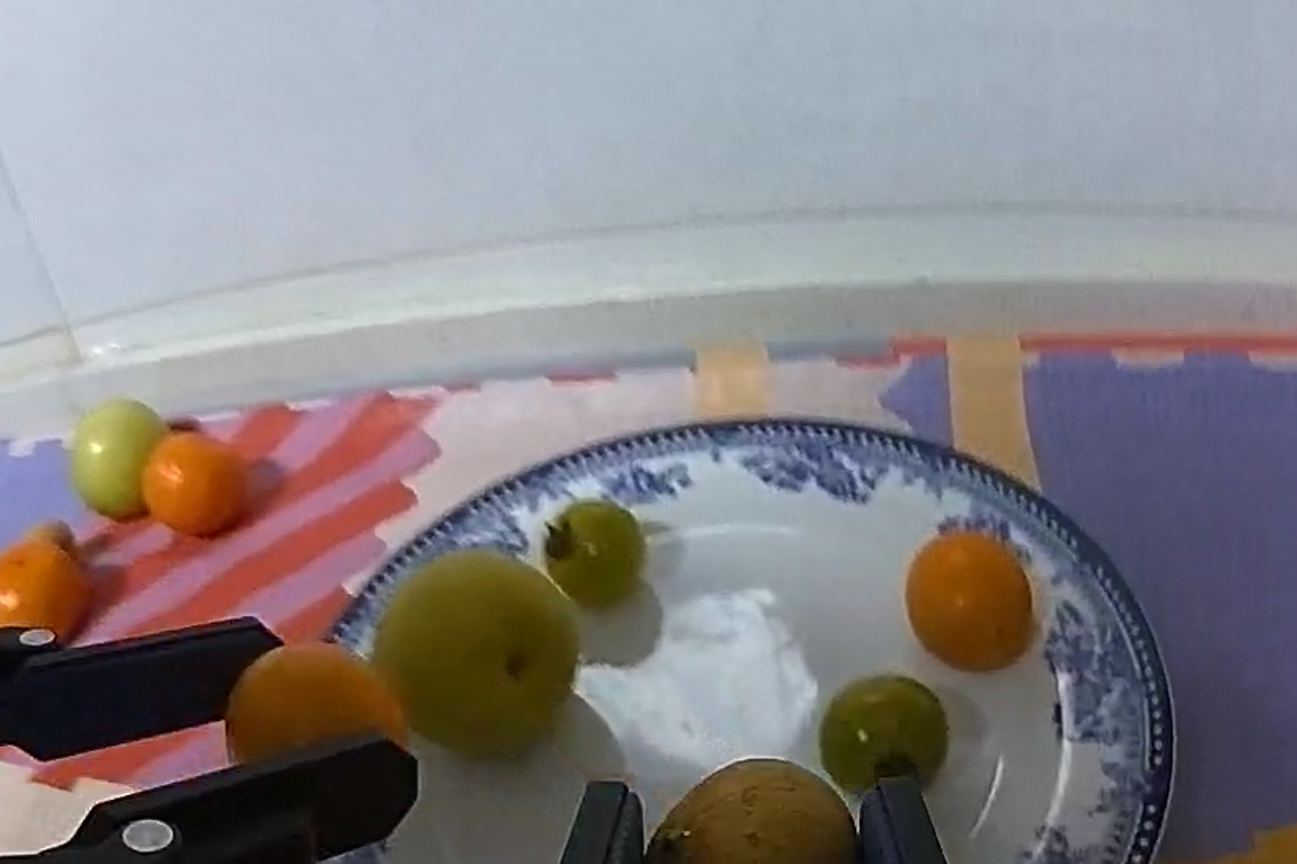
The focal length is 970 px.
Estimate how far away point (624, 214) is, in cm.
32.3
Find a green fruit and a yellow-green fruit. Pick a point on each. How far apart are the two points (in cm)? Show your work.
Green fruit: pixel (479, 640), depth ~ 20.7 cm
Yellow-green fruit: pixel (756, 852), depth ~ 10.9 cm
Difference in the image plane ~ 6.2 cm
Depth difference = 20.7 - 10.9 = 9.8 cm
Straight-line distance = sqrt(difference in the image plane**2 + depth difference**2) = sqrt(6.2**2 + 9.8**2) = 11.6 cm
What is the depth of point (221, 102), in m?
0.297
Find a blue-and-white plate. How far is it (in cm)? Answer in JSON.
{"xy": [783, 533], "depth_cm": 27.6}
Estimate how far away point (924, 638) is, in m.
0.232
